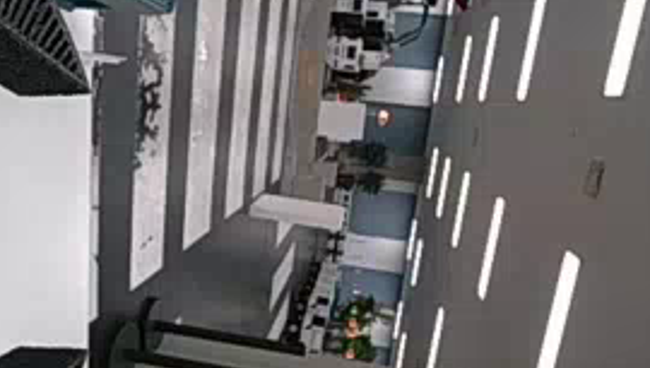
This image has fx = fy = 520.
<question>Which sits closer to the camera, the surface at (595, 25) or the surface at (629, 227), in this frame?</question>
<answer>The surface at (629, 227)</answer>
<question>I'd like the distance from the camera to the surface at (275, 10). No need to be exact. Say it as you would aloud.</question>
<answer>Five hundred six centimetres</answer>
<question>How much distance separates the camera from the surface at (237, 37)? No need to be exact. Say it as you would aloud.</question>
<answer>Three hundred eighty-eight centimetres</answer>
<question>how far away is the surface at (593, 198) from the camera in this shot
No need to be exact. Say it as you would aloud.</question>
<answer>Three hundred ninety-five centimetres</answer>
